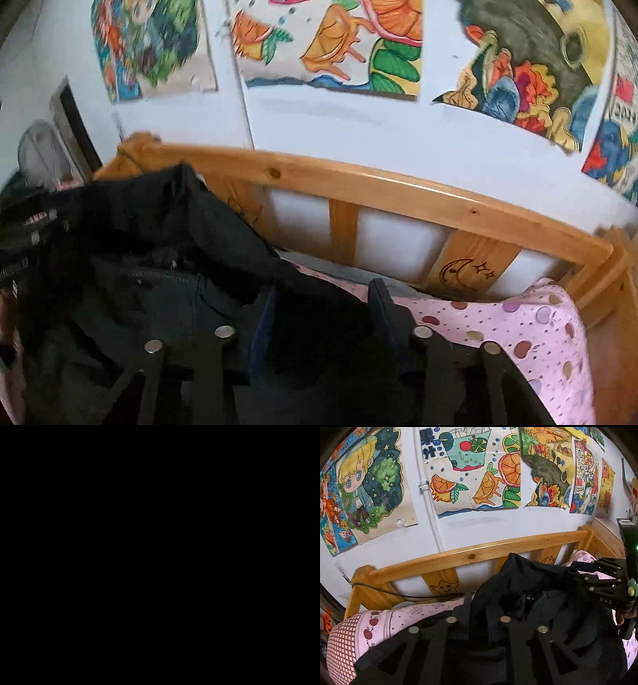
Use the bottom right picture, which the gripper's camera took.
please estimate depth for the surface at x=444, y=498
29 cm
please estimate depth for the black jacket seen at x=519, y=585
16 cm
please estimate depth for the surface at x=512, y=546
38 cm
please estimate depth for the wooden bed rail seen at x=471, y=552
36 cm
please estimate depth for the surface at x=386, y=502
24 cm
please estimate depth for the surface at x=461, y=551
35 cm
